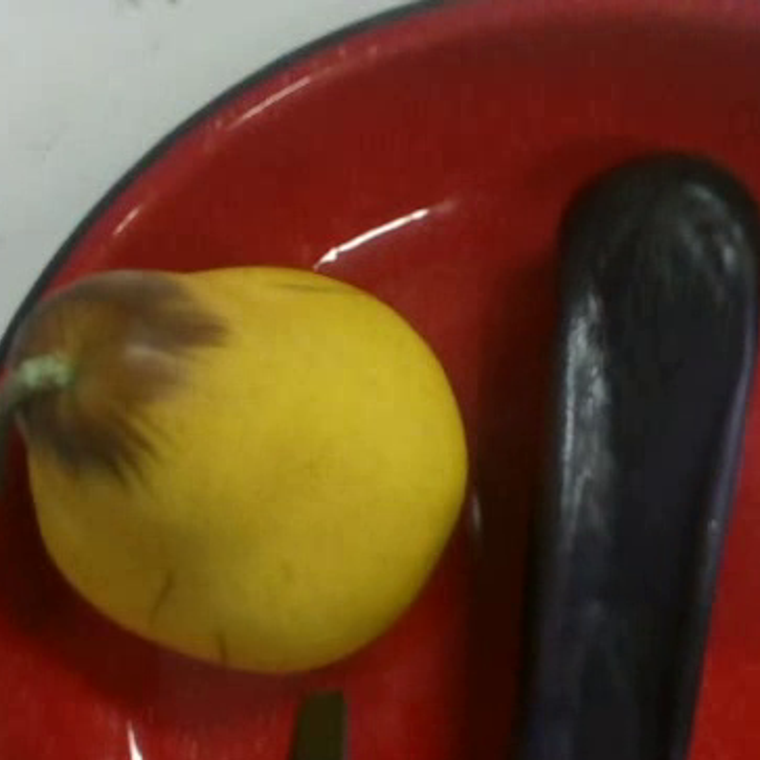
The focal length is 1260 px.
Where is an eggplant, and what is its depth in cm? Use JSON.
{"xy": [664, 235], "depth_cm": 22.2}
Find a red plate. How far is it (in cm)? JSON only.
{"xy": [407, 158], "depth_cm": 25.9}
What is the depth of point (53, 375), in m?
0.182
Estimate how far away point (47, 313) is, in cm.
18.8
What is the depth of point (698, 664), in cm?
22.0
